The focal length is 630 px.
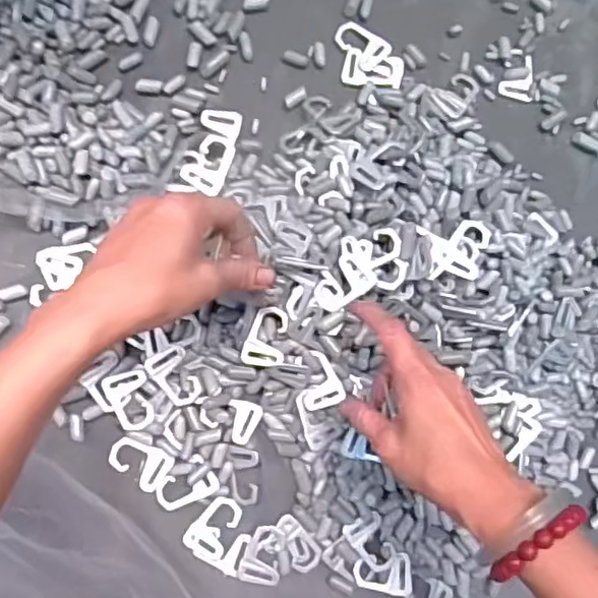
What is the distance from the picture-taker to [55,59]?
0.455 meters

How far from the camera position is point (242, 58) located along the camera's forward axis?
48.7 centimetres

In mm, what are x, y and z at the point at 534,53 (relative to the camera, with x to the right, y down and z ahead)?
(194, -202, 523)

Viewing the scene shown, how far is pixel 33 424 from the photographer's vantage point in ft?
0.975

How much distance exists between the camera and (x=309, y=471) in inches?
17.99

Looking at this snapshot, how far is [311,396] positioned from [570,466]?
22.0 centimetres

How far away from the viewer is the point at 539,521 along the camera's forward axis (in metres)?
0.324

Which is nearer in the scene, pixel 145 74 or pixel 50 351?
pixel 50 351

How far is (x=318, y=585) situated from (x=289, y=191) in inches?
11.36

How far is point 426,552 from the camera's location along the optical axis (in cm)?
47.3

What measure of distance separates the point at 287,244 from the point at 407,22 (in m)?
0.215

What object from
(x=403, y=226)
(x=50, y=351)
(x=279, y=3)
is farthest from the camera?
(x=279, y=3)

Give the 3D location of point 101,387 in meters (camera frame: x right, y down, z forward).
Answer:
(-0.139, 0.063, 0.448)

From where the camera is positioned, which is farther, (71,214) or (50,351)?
(71,214)

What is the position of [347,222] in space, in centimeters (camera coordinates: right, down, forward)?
(3.5, -5.5, 45.8)

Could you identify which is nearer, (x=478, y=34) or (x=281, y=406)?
(x=281, y=406)

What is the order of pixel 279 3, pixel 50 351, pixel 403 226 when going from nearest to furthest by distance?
pixel 50 351 < pixel 403 226 < pixel 279 3

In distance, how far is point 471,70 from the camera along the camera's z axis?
51.2cm

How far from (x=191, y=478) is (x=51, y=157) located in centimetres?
24.7

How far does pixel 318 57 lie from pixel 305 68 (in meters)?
0.013

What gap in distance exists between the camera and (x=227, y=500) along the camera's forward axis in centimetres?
46.1

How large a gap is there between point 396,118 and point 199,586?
37.1 centimetres

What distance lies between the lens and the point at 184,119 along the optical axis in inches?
18.69
